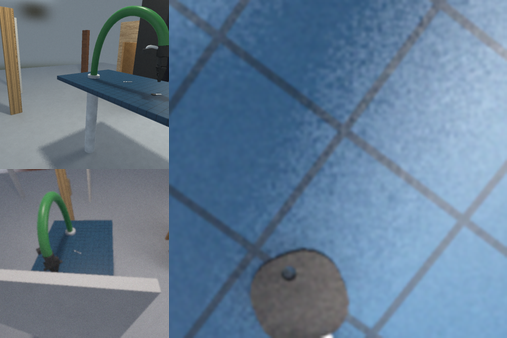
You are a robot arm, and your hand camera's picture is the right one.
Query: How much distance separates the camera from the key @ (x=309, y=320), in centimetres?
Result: Looks like 20.9 centimetres.
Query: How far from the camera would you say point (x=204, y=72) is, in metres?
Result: It's about 0.203 metres away.
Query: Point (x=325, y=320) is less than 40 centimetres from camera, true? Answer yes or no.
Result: Yes.
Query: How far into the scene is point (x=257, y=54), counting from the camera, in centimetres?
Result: It's roughly 20.3 centimetres from the lens.
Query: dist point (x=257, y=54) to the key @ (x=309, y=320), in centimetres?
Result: About 7.0 centimetres, straight-line.
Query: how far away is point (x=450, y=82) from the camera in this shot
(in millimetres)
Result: Looks like 206 millimetres.
